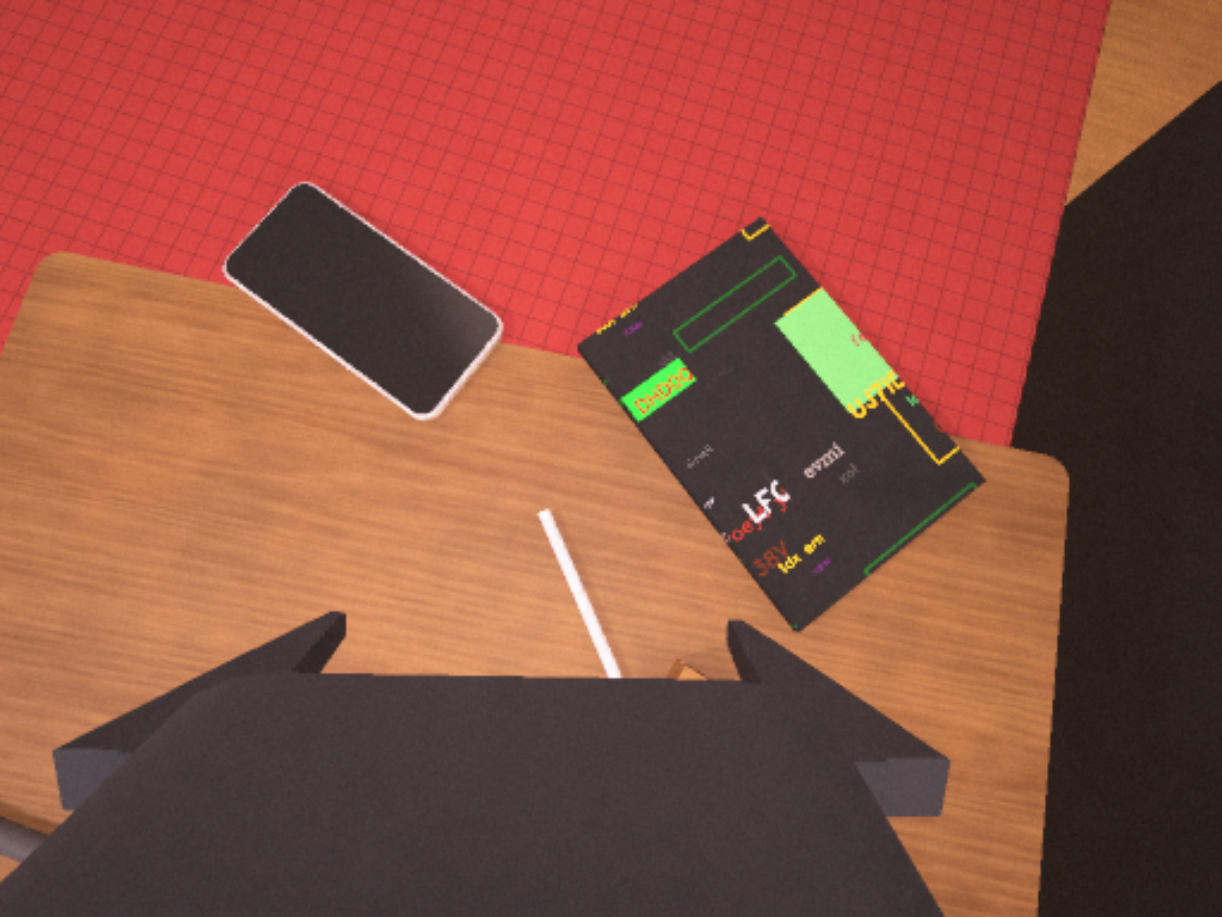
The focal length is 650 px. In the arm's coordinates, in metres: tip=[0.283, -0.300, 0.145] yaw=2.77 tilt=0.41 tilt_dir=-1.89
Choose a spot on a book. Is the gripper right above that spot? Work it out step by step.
Book: pixel (779, 421)
Spot straight below the gripper: (569, 603)
Error right in the image ≈ 0.113 m
Error up in the image ≈ 0.101 m
Image right, in the arm's axes = (cos(yaw), sin(yaw)) = (cos(2.77), sin(2.77)) = (-0.932, 0.363)
Image up, in the arm's axes = (-sin(yaw), cos(yaw)) = (-0.363, -0.932)
Move = error right × image right + error up × image up = 0.113 × (-0.932, 0.363) + 0.101 × (-0.363, -0.932) = (-0.142, -0.053) m
New position = tip + move = (0.283, -0.300) + (-0.142, -0.053) = (0.141, -0.353) m
Distance to move = √((-0.142)² + (-0.053)²) = 0.152 m
Lined up (within 0.02 m)? 0.152 ≥ 0.02, so no
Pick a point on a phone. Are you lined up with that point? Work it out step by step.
Phone: pixel (363, 299)
Spot straight below the gripper: (569, 603)
Error right in the image ≈ -0.121 m
Error up in the image ≈ 0.167 m
Image right, in the arm's axes = (cos(yaw), sin(yaw)) = (cos(2.77), sin(2.77)) = (-0.932, 0.363)
Image up, in the arm's axes = (-sin(yaw), cos(yaw)) = (-0.363, -0.932)
Move = error right × image right + error up × image up = -0.121 × (-0.932, 0.363) + 0.167 × (-0.363, -0.932) = (0.052, -0.200) m
New position = tip + move = (0.283, -0.300) + (0.052, -0.200) = (0.335, -0.500) m
Distance to move = √(0.052² + (-0.200)²) = 0.207 m
Lined up (within 0.02 m)? 0.207 ≥ 0.02, so no
